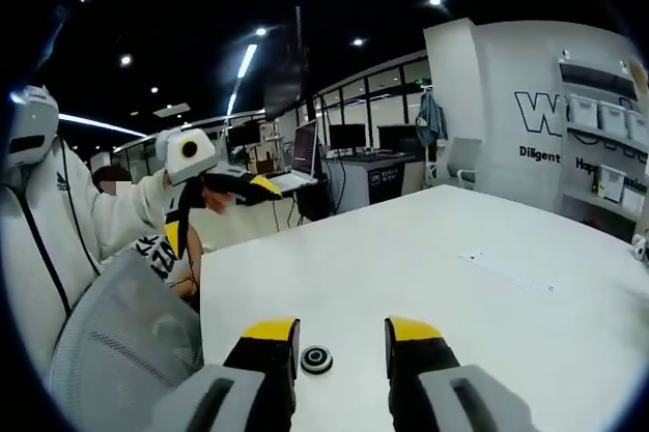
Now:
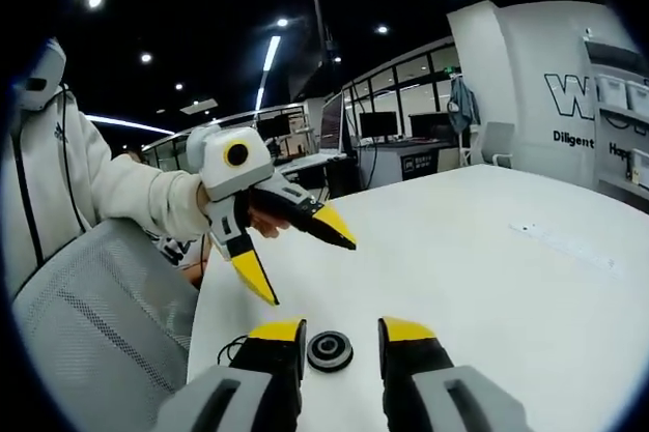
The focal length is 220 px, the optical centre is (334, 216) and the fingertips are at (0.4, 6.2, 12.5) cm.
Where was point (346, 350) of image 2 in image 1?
[328, 358]
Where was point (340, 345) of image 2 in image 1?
[324, 355]
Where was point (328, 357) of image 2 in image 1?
[316, 364]
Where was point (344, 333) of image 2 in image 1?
[326, 346]
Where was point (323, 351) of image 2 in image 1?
[313, 360]
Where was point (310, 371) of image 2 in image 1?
[303, 373]
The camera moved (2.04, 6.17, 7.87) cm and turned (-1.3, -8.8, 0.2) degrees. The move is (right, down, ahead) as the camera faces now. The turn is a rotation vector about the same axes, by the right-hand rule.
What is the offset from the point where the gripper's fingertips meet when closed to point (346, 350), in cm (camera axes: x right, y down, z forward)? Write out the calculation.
In image 1: (328, 358)
Lens distortion: too large to triangulate
Depth by eye: about 17.2 cm
Right of the camera: about 1.1 cm
Down from the camera: about 12.2 cm
Offset = (right, down, depth) - fingertips = (1.1, 12.2, 17.2) - (0.4, 6.2, 12.5) = (0.7, 6.0, 4.7) cm
Between the fingers? no
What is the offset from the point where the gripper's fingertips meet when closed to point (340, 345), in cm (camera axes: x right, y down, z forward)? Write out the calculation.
In image 1: (324, 355)
Lens distortion: too large to triangulate
Depth by eye: about 17.8 cm
Right of the camera: about 0.5 cm
Down from the camera: about 11.9 cm
Offset = (right, down, depth) - fingertips = (0.5, 11.9, 17.8) - (0.4, 6.2, 12.5) = (0.1, 5.7, 5.3) cm
Between the fingers? no
